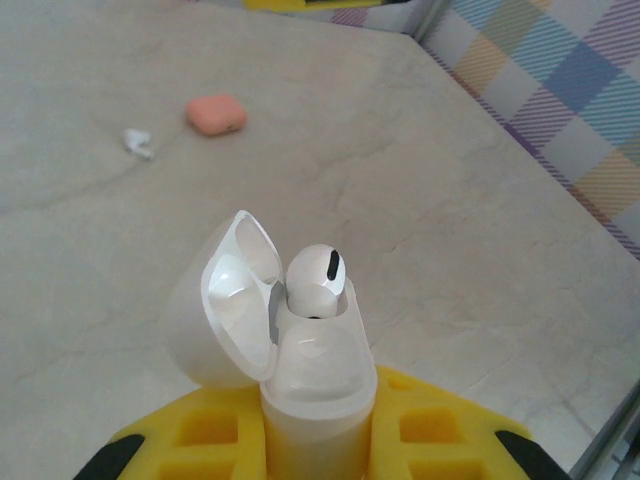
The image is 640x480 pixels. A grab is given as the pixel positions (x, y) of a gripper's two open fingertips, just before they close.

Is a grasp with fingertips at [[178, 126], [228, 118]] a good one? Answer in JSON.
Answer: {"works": false, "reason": "finger_hits_object"}

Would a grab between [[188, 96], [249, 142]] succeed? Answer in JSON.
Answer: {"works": true}

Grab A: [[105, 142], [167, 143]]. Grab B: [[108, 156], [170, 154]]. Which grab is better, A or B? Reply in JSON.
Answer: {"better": "A", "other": "misses"}

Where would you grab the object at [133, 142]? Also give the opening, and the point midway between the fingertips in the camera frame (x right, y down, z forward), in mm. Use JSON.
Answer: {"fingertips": [[121, 129], [150, 154]], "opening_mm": 37, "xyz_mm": [-161, -89, 351]}

